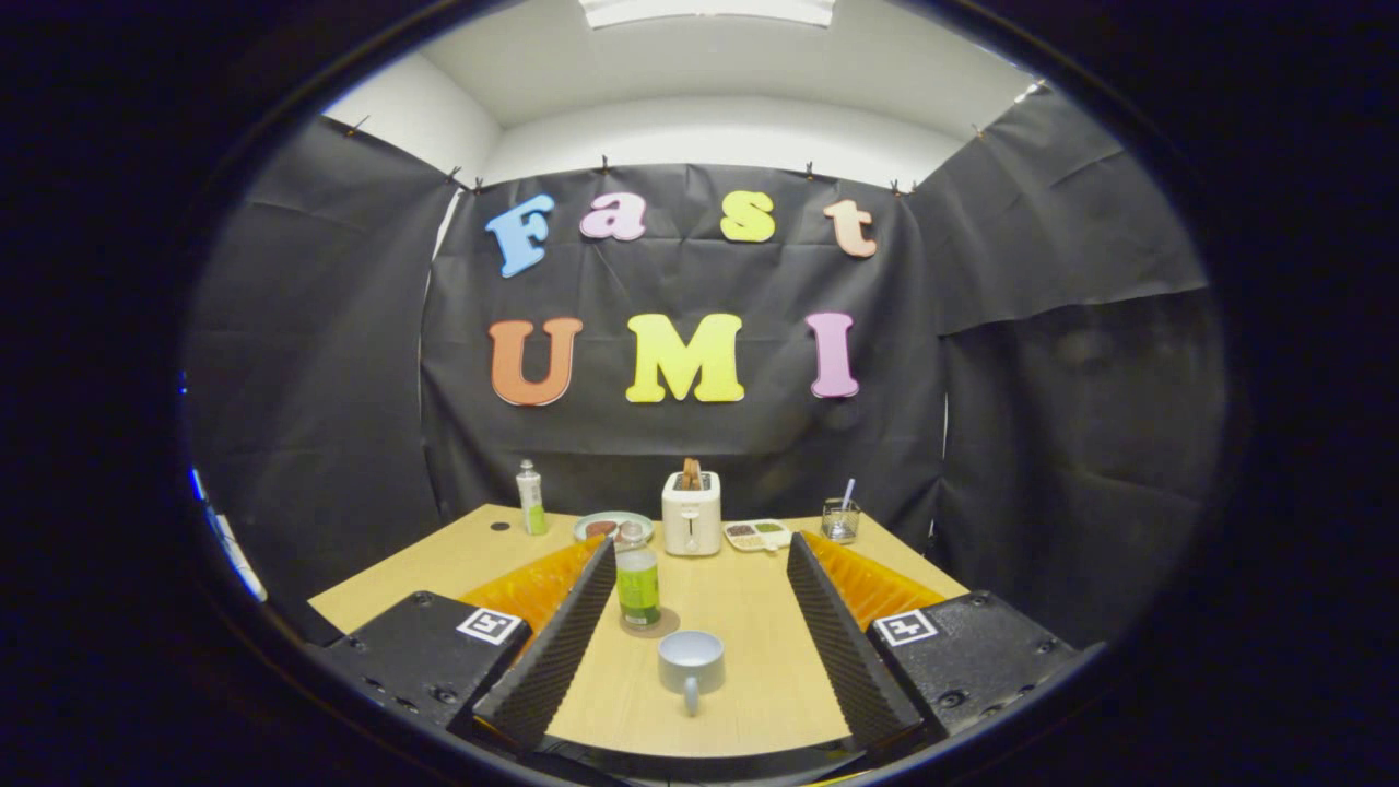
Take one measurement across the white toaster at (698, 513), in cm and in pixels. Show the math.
Physical span ≈ 12.0 cm
Opposite edges: (663, 515), (721, 512)
Span in pixels = √((721 − 663)² + (515 − 512)²) = 58 px
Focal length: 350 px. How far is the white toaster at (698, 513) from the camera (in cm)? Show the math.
Depth = focal length × physical span / span in pixels = 350 × 12.0 / 58 = 72.4 cm
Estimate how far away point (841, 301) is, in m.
1.063
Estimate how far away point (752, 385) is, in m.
1.040
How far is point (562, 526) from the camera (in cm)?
80.1
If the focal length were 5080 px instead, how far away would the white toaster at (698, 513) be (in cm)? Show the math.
Depth = focal length × physical span / span in pixels = 5080 × 12.0 / 58 = 1051.0 cm
